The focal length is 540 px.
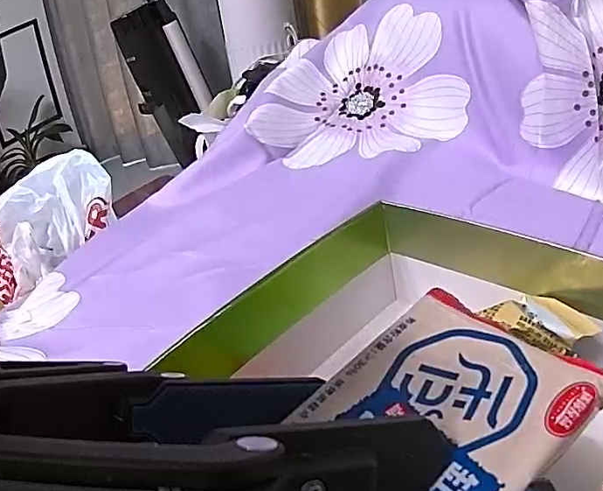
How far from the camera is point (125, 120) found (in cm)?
199.2

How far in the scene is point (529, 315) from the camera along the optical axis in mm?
213

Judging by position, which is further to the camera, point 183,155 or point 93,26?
point 93,26

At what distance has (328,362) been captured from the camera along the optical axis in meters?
0.293

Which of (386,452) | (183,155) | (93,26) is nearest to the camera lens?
(386,452)

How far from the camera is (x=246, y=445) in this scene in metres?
0.081

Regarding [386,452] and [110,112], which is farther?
[110,112]

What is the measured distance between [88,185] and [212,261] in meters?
0.462

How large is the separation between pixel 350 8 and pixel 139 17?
50.4cm

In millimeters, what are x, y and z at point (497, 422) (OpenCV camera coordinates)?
(44, 39, 110)

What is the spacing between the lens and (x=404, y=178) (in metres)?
0.462

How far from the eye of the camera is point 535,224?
1.223ft

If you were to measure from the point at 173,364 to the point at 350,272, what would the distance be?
11.4 centimetres

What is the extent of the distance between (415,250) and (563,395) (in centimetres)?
19.0

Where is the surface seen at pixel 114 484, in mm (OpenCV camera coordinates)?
(-28, 32, 68)

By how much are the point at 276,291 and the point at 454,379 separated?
5.71 inches

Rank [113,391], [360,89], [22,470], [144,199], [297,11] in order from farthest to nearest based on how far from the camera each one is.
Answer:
[144,199], [297,11], [360,89], [113,391], [22,470]

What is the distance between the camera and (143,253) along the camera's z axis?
453 millimetres

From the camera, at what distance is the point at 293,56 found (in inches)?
26.08

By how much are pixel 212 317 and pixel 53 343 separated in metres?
0.202

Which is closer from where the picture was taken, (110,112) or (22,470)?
(22,470)

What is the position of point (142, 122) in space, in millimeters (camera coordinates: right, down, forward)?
(-600, -470, 1909)

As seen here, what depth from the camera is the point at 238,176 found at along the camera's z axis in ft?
1.765
